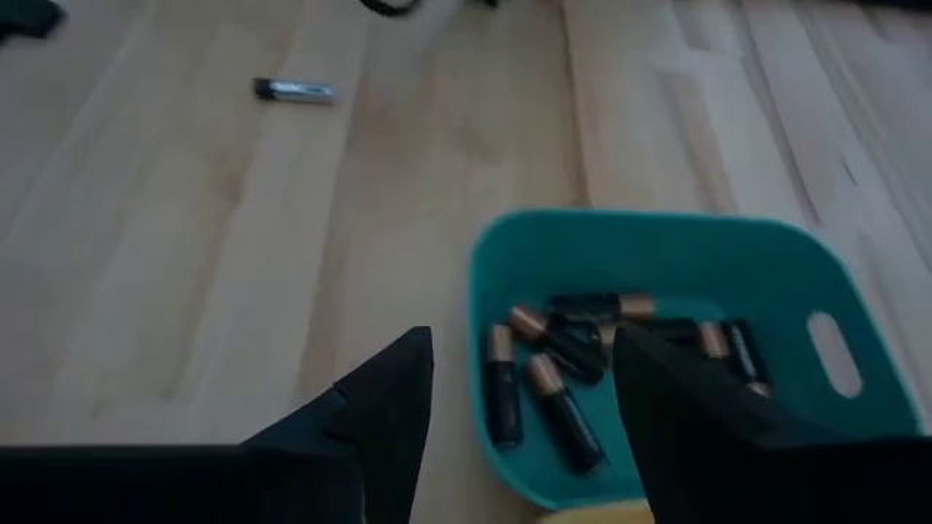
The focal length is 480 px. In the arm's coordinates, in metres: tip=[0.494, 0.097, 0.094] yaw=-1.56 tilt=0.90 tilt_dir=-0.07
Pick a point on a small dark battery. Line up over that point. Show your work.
Small dark battery: at (500, 370)
Where the gripper would land: (469, 434)
Error right in the image ≈ 0.010 m
Error up in the image ≈ 0.023 m
Image right, in the arm's axes = (cos(yaw), sin(yaw)) = (cos(-1.56), sin(-1.56)) = (0.011, -1.000)
Image up, in the arm's axes = (-sin(yaw), cos(yaw)) = (1.000, 0.011)
Move = error right * image right + error up * image up = 0.010 * (0.011, -1.000) + 0.023 * (1.000, 0.011) = (0.023, -0.010) m
New position = tip + move = (0.494, 0.097) + (0.023, -0.010) = (0.517, 0.087) m
Distance to move = sqrt(0.023^2 + (-0.010)^2) = 0.025 m
Lined up to begin with (within 0.02 m)? 0.025 >= 0.02, so no
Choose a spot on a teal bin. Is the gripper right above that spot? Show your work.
Teal bin: at (746, 268)
Where the gripper would land: (469, 434)
Error right in the image ≈ 0.121 m
Error up in the image ≈ 0.068 m
Image right, in the arm's axes = (cos(yaw), sin(yaw)) = (cos(-1.56), sin(-1.56)) = (0.011, -1.000)
Image up, in the arm's axes = (-sin(yaw), cos(yaw)) = (1.000, 0.011)
Move = error right * image right + error up * image up = 0.121 * (0.011, -1.000) + 0.068 * (1.000, 0.011) = (0.069, -0.120) m
New position = tip + move = (0.494, 0.097) + (0.069, -0.120) = (0.563, -0.023) m
Distance to move = sqrt(0.069^2 + (-0.120)^2) = 0.138 m
Lined up (within 0.02 m)? 0.138 >= 0.02, so no
